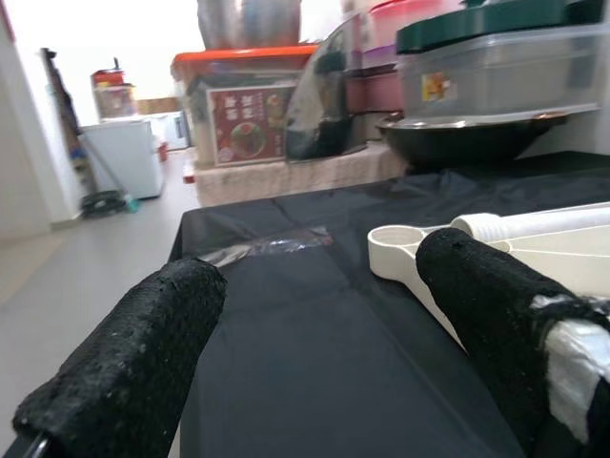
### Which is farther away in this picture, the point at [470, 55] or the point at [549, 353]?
point at [470, 55]

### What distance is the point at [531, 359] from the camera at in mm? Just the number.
64

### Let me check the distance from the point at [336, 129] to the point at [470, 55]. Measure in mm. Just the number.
401

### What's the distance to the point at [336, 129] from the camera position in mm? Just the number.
1021

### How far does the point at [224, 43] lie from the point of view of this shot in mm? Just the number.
952

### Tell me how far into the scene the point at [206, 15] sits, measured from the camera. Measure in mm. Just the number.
952

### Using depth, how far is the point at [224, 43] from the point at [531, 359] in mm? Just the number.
1042

